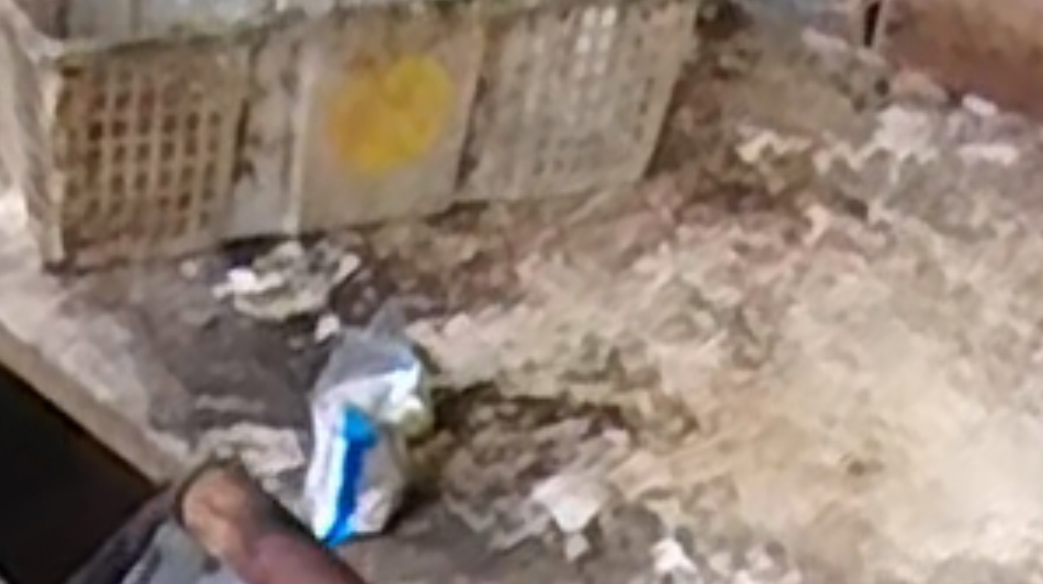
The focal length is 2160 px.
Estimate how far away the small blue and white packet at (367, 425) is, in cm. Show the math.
Opposite edges: (384, 305), (370, 535)
True size ≈ 12.0 cm
Size in pixels = √((384 - 370)² + (535 - 305)²) = 230 px
Depth = focal length × true size / size in pixels = 2160 × 12.0 / 230 = 112.7 cm
